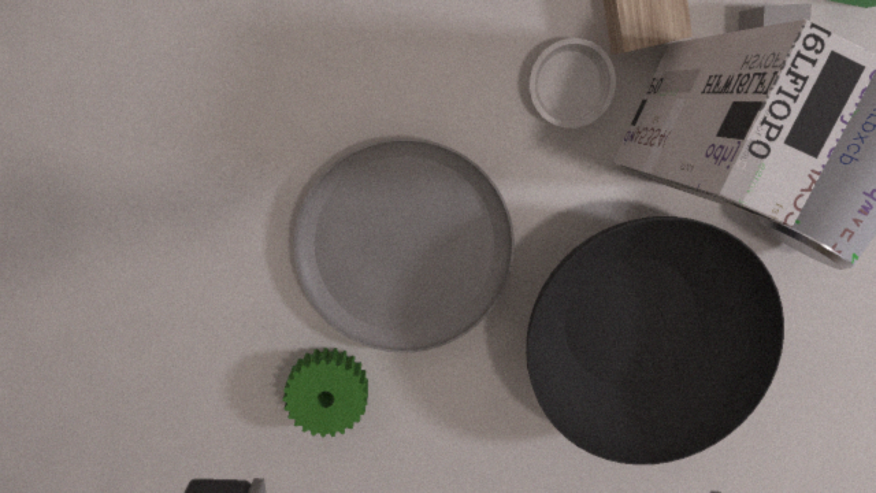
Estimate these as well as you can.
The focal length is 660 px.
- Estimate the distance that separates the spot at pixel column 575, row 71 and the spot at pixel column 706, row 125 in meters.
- About 0.11 m.
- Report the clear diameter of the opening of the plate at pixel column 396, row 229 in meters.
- About 0.14 m.
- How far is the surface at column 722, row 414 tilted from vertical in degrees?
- About 21°.
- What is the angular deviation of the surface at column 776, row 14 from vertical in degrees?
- About 90°.
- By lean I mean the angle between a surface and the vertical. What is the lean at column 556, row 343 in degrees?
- About 56°.
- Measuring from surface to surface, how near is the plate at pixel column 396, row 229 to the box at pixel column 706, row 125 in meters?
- About 0.08 m.
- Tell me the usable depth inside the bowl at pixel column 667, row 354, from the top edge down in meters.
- About 0.05 m.
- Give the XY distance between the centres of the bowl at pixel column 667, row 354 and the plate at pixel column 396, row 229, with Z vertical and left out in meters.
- About 0.17 m.
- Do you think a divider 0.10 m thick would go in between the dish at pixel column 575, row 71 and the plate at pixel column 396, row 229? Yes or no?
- No.
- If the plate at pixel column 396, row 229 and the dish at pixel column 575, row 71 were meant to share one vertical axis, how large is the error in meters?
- About 0.15 m.
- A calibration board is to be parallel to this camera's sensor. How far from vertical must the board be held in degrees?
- About 76°.
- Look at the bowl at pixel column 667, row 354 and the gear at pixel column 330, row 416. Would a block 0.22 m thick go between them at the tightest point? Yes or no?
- No.
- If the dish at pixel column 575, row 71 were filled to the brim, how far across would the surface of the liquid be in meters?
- About 0.05 m.
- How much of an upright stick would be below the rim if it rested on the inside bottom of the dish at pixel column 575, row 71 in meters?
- About 0.01 m.
